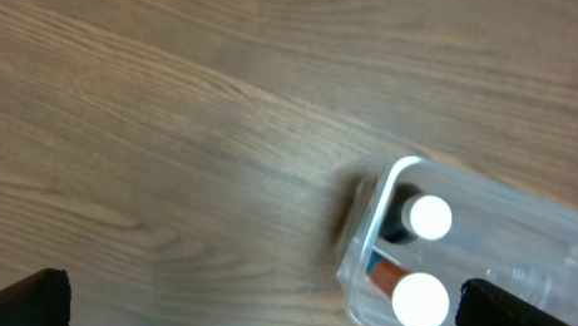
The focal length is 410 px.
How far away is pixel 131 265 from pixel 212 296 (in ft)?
0.27

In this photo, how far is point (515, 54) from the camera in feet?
1.40

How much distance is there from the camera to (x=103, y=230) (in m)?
0.37

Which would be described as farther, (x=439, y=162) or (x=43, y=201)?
(x=439, y=162)

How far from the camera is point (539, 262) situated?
41.8 cm

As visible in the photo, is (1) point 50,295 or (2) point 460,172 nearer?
(1) point 50,295

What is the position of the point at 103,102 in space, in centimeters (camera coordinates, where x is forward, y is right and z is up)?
(37.8, -17.8, 5.8)

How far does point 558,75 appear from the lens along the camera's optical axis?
1.415ft

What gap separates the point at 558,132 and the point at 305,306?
1.017 feet

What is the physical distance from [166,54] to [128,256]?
19.6 centimetres

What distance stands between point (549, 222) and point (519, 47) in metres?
0.18

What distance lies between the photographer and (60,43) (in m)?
0.38

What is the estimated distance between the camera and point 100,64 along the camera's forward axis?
0.38 meters

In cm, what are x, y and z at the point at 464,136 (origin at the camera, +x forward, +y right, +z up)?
(41.7, 17.5, 2.7)

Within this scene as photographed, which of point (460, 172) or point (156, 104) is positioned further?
point (460, 172)

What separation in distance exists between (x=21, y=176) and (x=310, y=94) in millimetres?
285

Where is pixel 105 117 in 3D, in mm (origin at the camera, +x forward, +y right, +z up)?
(378, -175, 44)

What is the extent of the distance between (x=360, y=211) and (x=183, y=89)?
0.21 meters

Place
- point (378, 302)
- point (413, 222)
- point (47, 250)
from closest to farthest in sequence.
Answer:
point (413, 222), point (378, 302), point (47, 250)

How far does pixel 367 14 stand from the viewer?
0.41m

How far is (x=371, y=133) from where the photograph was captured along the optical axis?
40.6 cm

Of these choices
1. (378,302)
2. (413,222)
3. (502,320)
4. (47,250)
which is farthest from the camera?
(47,250)

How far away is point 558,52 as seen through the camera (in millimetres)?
432
